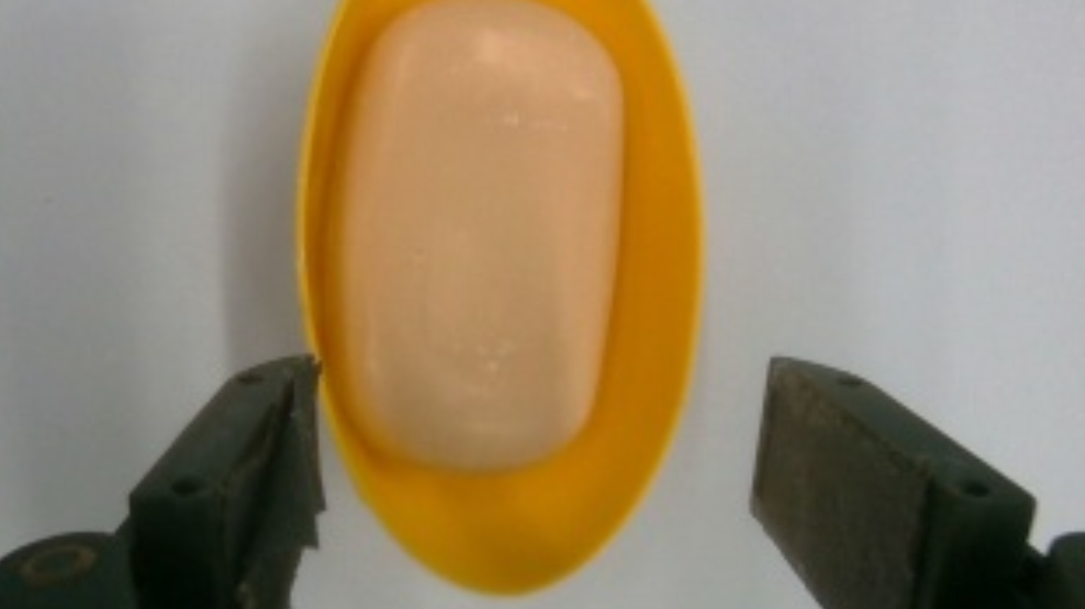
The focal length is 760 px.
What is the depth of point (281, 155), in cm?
17.9
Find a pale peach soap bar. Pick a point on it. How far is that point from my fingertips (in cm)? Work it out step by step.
Where the fingertips would meet: pixel (527, 400), depth ~ 11.2 cm
Pale peach soap bar: pixel (481, 173), depth ~ 14.7 cm
Ahead = object depth - fingertip depth = 14.7 - 11.2 = 3.5 cm
Right of the fingertips ~ -0.6 cm
Down from the fingertips ~ -4.2 cm
Distance = sqrt(ahead**2 + right**2 + down**2) = sqrt(3.5**2 + (-0.6)**2 + (-4.2)**2) = 5.5 cm
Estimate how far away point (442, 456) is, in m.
0.152
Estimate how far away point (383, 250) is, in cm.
14.5
